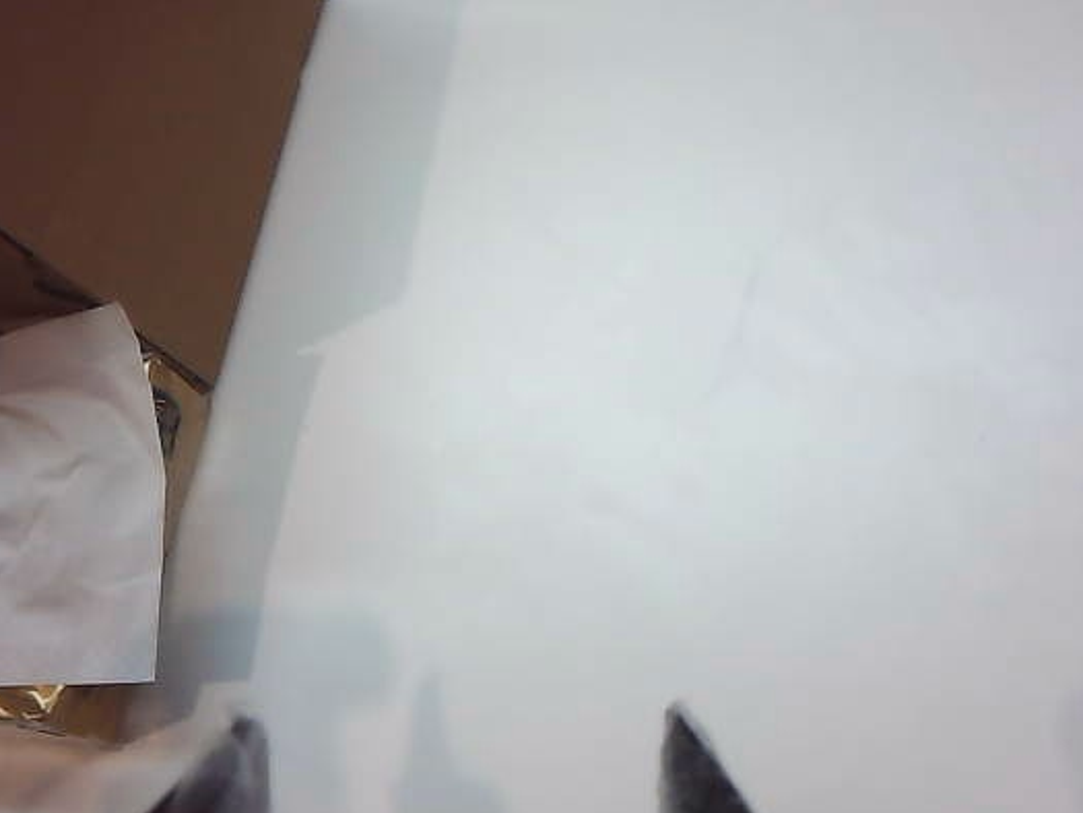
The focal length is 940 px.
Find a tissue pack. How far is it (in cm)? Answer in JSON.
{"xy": [29, 525], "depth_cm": 32.1}
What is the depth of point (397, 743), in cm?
32.0
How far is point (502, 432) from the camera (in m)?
0.366
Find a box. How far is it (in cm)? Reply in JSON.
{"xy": [89, 91], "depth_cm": 33.1}
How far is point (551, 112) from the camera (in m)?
0.436
